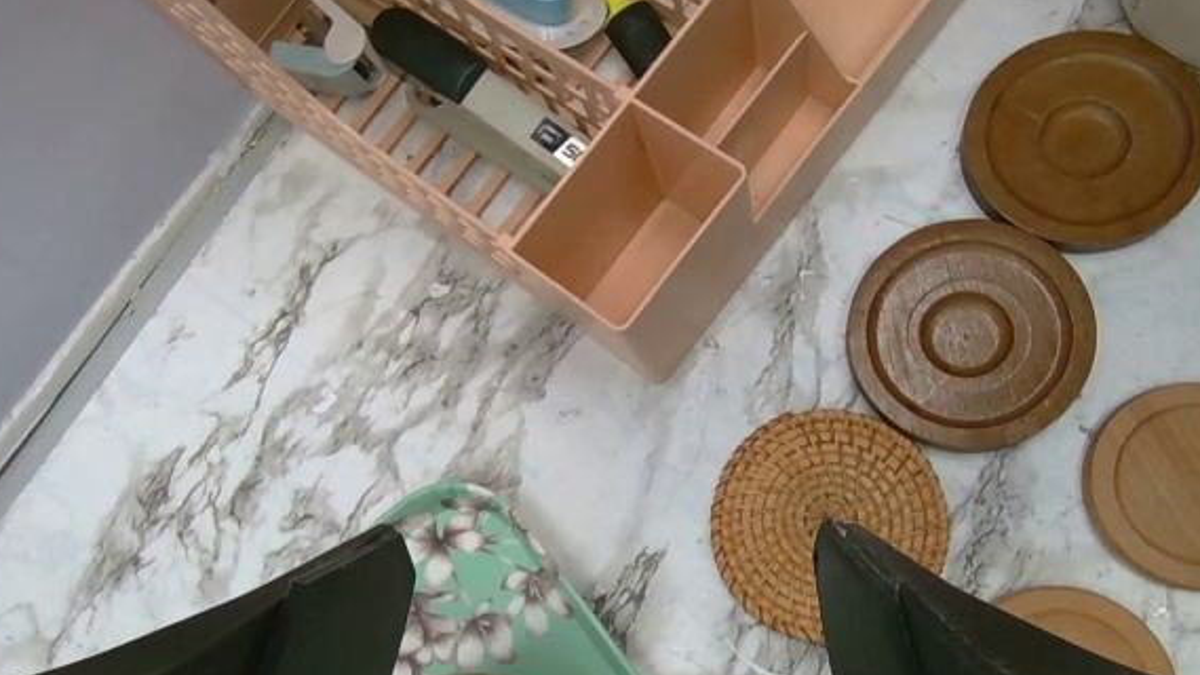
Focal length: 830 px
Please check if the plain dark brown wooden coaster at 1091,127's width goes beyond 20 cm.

No.

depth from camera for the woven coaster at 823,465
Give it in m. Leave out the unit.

0.384

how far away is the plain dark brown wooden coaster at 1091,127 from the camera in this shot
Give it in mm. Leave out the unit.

387

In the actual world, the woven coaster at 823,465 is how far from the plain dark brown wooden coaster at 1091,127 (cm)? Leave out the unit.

20.4

